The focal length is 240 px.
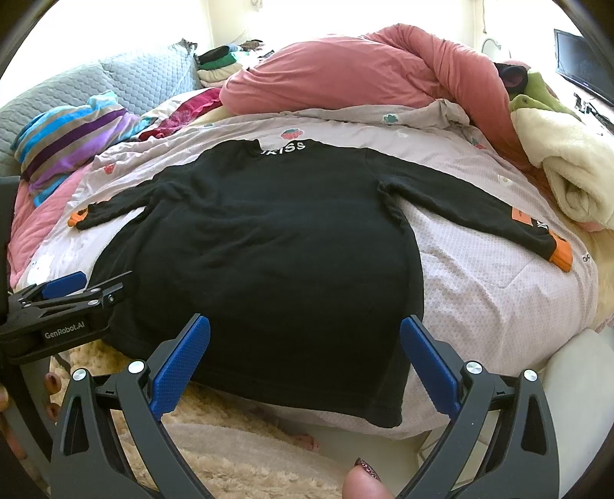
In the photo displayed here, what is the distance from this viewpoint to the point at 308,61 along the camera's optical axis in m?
0.511

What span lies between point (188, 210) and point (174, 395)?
30.7cm

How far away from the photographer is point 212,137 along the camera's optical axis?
567 millimetres

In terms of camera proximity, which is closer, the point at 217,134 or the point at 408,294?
the point at 408,294

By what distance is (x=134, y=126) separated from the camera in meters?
0.694

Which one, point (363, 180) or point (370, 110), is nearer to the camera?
point (363, 180)

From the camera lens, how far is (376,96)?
1.710 ft

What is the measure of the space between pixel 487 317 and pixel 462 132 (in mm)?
593

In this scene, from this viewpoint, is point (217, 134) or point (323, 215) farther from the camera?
point (217, 134)

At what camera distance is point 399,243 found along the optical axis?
239 mm

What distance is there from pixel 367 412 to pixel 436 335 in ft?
0.296

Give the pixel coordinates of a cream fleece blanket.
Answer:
(571, 172)

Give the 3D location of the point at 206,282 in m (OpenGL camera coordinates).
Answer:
(-0.100, -0.030, -0.222)

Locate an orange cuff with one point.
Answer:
(560, 253)

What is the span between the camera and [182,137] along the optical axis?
0.572m

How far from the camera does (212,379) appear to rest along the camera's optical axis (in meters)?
0.193

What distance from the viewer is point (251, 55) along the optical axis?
1570 mm

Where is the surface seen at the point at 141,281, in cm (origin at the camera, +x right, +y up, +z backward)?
(-19.2, -3.5, -22.6)

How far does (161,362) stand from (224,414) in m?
0.202
